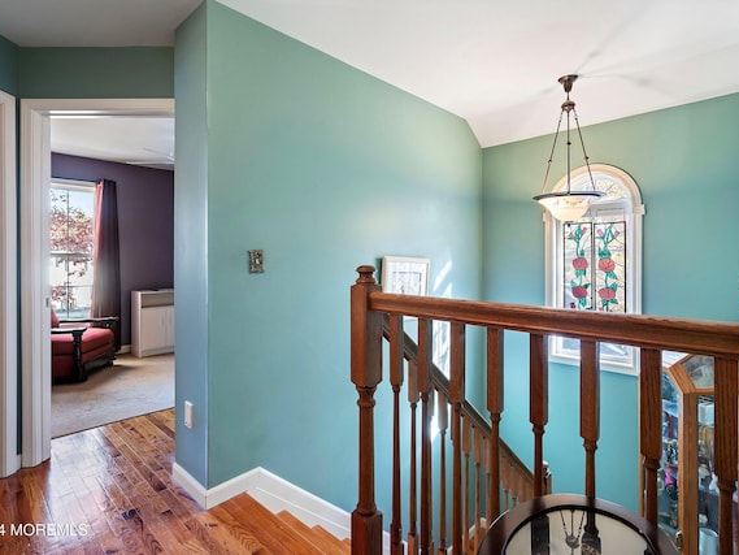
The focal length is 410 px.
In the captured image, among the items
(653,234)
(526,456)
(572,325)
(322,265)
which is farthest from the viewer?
(526,456)

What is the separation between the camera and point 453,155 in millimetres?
3817

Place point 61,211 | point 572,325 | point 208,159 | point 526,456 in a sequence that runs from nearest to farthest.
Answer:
point 572,325 → point 208,159 → point 526,456 → point 61,211

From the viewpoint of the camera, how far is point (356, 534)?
1276 mm

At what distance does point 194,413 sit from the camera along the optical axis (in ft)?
6.92

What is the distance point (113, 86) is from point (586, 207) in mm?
3052

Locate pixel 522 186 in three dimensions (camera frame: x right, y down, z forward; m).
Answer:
(1.49, -0.88, 3.97)

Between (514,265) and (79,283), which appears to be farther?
(79,283)

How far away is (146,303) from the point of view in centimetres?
544

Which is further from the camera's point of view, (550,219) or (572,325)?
(550,219)

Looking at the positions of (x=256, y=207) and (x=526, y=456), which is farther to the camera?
(x=526, y=456)

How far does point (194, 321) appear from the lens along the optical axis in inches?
82.9

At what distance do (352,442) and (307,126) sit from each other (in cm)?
206

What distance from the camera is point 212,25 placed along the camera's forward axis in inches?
79.2

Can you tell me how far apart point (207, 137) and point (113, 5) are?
0.76 meters

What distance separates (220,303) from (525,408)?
3139mm

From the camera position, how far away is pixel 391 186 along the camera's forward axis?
3162mm

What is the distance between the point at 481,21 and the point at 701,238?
2312mm

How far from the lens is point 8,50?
2.28m

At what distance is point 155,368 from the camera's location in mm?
4826

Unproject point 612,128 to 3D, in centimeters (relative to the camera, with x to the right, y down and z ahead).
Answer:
(205, -126, 345)

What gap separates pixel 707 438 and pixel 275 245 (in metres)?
2.59

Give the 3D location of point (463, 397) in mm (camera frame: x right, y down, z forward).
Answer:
(261, 333, 1145)
